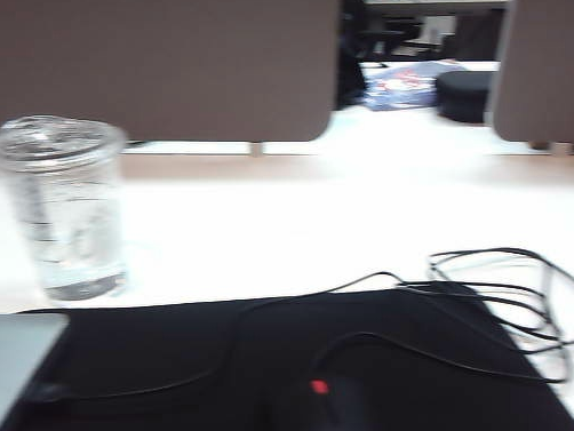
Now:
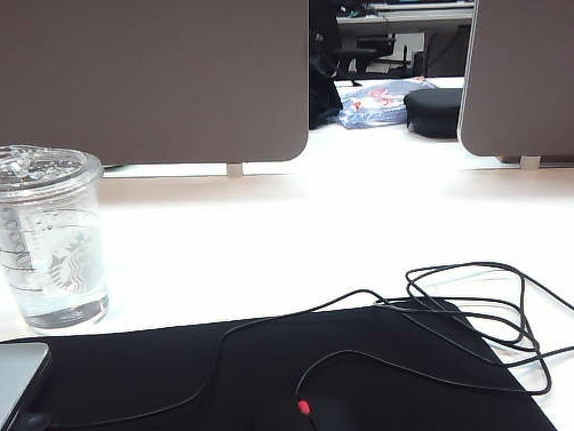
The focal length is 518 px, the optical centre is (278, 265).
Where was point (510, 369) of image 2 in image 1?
[530, 356]
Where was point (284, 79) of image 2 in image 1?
[309, 57]
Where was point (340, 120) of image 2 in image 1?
[364, 101]
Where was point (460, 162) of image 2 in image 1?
[488, 147]
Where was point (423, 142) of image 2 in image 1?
[451, 126]
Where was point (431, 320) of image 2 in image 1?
[451, 305]
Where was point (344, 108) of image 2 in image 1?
[369, 89]
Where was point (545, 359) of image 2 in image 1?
[567, 348]
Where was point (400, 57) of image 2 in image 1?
[429, 41]
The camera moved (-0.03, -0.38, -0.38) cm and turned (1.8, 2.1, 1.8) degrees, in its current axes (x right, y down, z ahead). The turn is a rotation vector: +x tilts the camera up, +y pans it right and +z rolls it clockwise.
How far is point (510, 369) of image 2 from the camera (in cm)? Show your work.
In image 1: (530, 356)
Lens distortion: small
Without the rotation = (530, 356) rotated by (-1.8, -2.1, -1.8) degrees = (511, 364)
Shift in y = 364 - 369 = -5 px, too small to triangulate
Depth: about 35.9 cm
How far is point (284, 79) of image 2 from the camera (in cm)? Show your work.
In image 1: (309, 57)
Lens distortion: small
Without the rotation = (309, 57) rotated by (-1.8, -2.1, -1.8) degrees = (284, 75)
Shift in y = 75 - 79 = -4 px, too small to triangulate
Depth: about 66.6 cm
